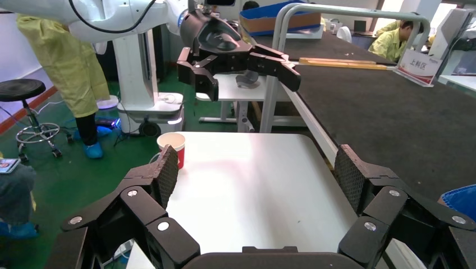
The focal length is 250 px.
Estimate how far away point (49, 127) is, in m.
2.079
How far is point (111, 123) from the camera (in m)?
2.332
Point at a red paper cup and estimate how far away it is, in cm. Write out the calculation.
Position in the image: (169, 137)
Opposite edges: (162, 134), (184, 155)
Size in pixels = √((184 - 162)² + (155 - 134)²) = 30 px
True size ≈ 9.3 cm
Depth = focal length × true size / size in pixels = 250 × 9.3 / 30 = 77.5 cm
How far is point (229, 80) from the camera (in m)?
1.691
